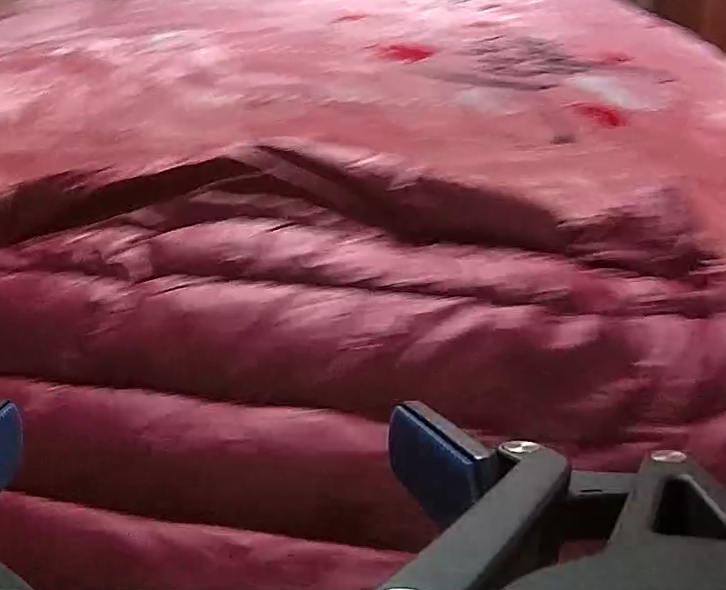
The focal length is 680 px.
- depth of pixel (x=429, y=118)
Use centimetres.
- It's about 46 centimetres away.
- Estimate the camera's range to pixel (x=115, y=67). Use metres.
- Roughly 0.61 metres from the viewpoint.
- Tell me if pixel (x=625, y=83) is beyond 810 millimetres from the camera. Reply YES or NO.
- NO.
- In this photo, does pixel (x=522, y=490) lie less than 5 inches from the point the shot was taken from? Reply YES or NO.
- YES.
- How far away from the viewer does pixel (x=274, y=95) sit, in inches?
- Looks like 20 inches.
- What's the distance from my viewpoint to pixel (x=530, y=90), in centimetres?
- Approximately 51 centimetres.
